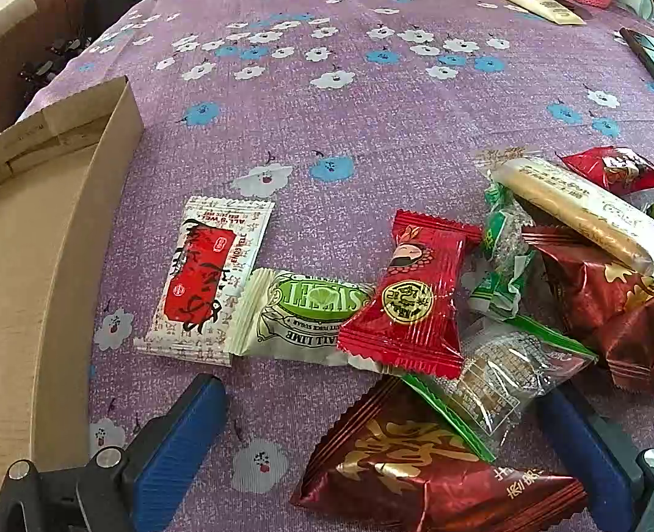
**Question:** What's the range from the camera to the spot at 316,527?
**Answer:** about 9.0 centimetres

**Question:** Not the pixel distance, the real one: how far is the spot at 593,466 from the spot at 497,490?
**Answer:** about 2.7 centimetres

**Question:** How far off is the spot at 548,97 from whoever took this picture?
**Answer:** about 19.3 centimetres

